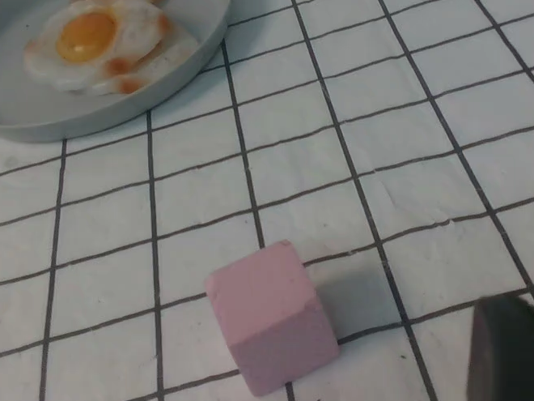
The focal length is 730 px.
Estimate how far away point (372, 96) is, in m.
0.368
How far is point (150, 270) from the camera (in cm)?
32.2
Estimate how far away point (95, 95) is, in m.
0.419
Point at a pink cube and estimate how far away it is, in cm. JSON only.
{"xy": [271, 317], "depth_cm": 24.5}
